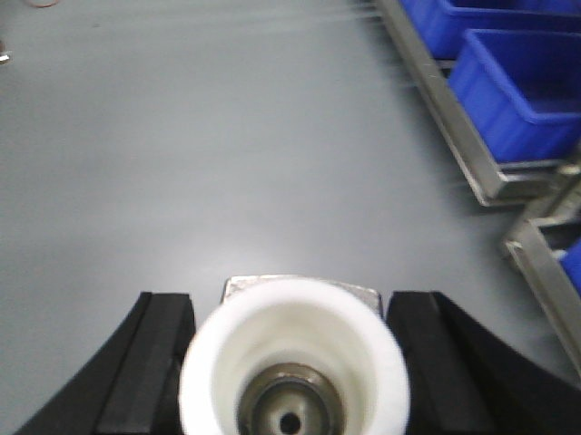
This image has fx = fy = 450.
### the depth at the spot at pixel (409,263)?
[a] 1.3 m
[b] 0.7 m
[a]

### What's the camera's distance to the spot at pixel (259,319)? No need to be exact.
0.1 m

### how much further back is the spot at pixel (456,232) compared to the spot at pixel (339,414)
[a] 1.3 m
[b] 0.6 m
[a]

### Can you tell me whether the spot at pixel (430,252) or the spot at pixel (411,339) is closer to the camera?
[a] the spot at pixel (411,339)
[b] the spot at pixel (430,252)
[a]

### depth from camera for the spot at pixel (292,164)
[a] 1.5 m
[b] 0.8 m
[a]

